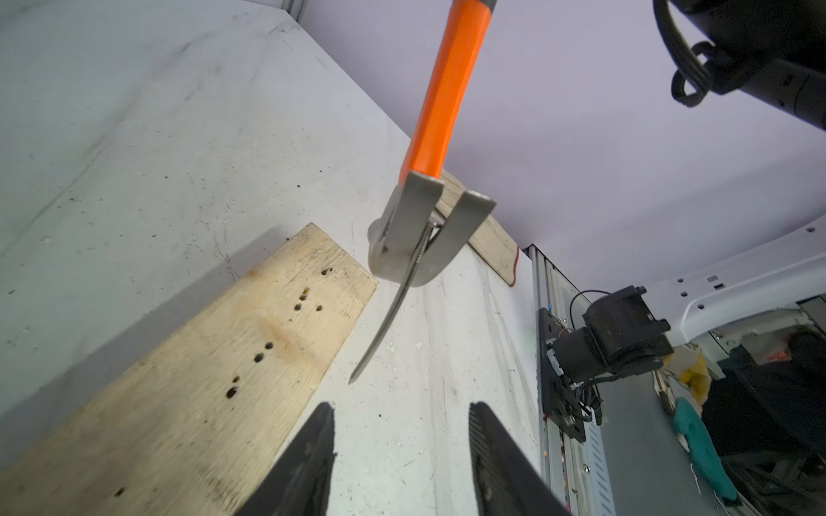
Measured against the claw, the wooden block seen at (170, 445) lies left.
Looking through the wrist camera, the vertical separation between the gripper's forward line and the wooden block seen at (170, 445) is 4 centimetres down.
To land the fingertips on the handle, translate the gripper 2 centimetres right, 11 centimetres up and 7 centimetres forward.
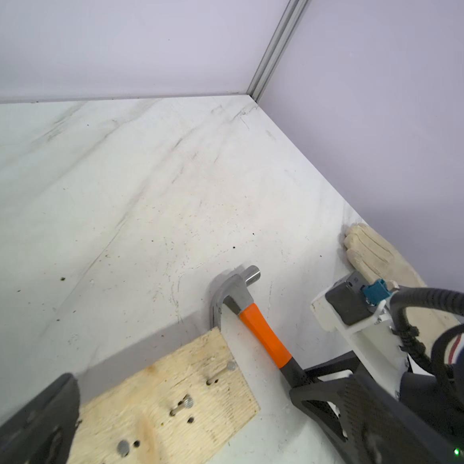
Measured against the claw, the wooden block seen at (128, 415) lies left.
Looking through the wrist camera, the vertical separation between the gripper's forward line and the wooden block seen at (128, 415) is 12 centimetres down.
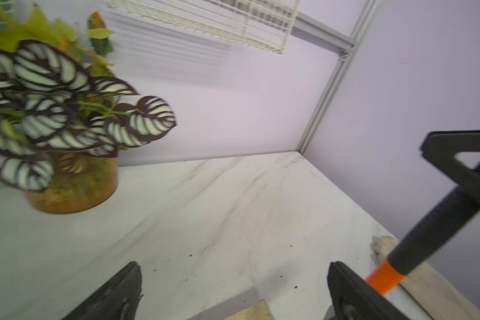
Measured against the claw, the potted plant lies left.
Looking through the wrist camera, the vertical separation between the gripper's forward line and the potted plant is 4 centimetres up.
